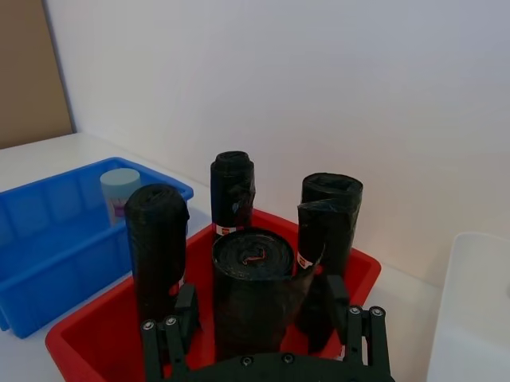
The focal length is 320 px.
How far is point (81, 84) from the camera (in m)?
0.69
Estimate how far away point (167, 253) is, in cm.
21.6
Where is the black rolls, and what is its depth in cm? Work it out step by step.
Pixel: (233, 192)
Endpoints: (210, 189), (255, 189)
Size in the image = 255 − 210 = 45 px
Physical size ≈ 4.1 cm
Depth = focal length × physical size ÷ size in the image = 320 × 4.1 ÷ 45 = 29.2 cm
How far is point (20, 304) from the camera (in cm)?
27.5
